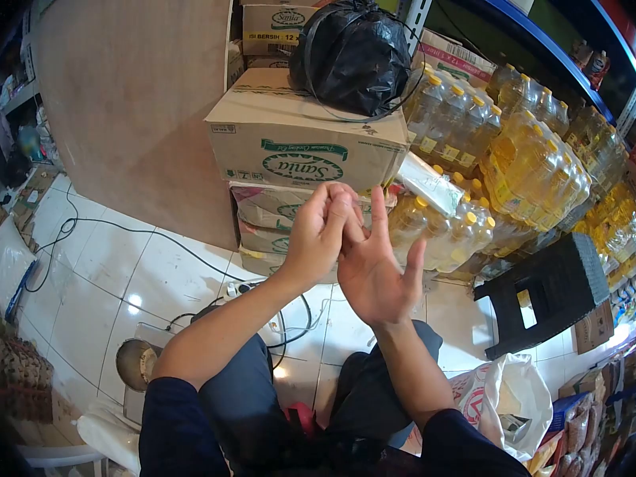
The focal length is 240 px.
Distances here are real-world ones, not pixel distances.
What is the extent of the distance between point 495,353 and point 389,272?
0.911m

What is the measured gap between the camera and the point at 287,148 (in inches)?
16.34

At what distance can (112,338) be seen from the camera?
0.648 metres

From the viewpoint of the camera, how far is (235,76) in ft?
1.714

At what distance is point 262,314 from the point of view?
267 mm

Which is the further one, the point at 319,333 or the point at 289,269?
the point at 319,333

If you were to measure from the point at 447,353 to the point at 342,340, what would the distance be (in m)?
0.446

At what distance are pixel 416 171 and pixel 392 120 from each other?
15.3cm

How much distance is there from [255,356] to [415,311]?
2.377 feet

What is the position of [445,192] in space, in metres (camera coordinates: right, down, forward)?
(0.291, -0.105, 0.495)

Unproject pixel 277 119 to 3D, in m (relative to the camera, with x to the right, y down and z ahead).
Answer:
(-0.070, -0.201, 0.375)

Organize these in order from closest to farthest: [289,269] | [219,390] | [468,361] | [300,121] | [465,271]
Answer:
1. [289,269]
2. [219,390]
3. [300,121]
4. [468,361]
5. [465,271]

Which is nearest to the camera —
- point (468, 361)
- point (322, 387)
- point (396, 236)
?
point (396, 236)

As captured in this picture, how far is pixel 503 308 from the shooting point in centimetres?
73.4

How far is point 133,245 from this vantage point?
0.806m

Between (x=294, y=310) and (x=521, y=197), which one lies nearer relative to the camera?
(x=521, y=197)

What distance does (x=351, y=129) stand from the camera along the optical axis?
0.380 meters

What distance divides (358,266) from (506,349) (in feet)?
2.948

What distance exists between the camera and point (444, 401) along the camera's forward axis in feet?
0.919

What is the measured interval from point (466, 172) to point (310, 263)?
1.968 feet

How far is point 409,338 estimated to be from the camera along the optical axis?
27.6 cm

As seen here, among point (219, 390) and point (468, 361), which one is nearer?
point (219, 390)

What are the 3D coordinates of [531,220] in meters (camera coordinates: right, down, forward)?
(0.620, -0.053, 0.506)
